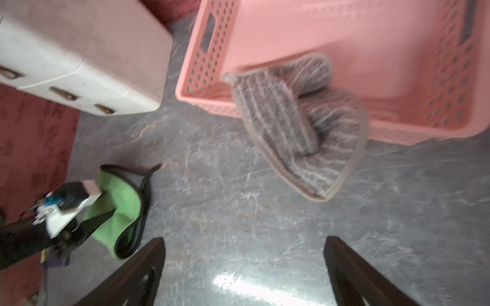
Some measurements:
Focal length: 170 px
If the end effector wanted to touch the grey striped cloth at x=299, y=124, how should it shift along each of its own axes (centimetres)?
right: 5.8 cm / up: 3.1 cm / forward: 11.0 cm
